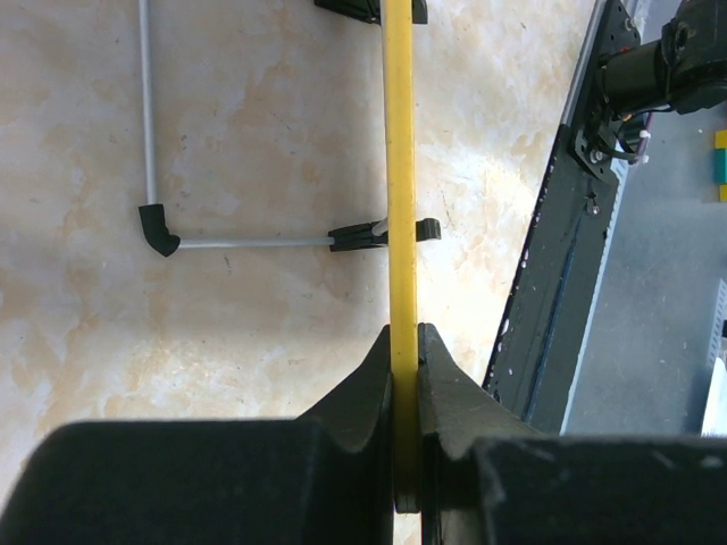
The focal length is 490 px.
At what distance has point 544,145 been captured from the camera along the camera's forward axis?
43.9 cm

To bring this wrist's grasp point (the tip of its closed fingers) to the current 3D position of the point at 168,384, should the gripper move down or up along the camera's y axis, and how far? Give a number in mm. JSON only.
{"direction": "down", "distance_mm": 36}

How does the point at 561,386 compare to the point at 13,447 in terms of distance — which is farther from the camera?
the point at 561,386

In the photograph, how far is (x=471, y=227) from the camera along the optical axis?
1.254 feet

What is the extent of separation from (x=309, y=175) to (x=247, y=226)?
0.050m

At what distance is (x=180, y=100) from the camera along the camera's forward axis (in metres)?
0.254

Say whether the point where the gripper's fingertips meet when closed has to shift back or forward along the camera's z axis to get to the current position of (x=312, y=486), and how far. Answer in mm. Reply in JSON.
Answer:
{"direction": "back", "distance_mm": 117}

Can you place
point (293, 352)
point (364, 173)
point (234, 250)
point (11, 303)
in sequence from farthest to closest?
point (364, 173) → point (293, 352) → point (234, 250) → point (11, 303)

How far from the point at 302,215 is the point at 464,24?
212mm

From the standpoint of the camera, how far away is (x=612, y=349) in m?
0.514

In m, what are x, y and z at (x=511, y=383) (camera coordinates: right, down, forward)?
(0.128, 0.095, 0.412)

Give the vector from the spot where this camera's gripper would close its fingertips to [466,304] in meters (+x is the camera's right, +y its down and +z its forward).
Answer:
(0.067, 0.006, 0.231)

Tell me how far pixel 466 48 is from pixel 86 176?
28.3 centimetres

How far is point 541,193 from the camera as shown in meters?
0.437

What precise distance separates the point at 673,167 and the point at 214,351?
62.4cm

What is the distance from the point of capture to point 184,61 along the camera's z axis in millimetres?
255

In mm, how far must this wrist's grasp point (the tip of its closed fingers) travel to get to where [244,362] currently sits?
152

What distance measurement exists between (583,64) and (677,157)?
256 millimetres

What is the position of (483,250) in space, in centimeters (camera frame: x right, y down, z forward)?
(9.7, -1.8, 39.0)

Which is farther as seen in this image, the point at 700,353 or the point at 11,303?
the point at 700,353

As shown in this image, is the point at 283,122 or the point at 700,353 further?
the point at 700,353

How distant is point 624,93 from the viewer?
0.457m

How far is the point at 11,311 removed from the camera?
0.710 ft

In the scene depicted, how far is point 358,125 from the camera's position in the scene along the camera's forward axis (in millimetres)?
317

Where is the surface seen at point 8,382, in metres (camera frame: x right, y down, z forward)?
(-0.146, 0.045, 0.216)

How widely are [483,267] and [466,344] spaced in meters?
0.064

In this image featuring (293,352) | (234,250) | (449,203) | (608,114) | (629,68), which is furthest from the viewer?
(608,114)
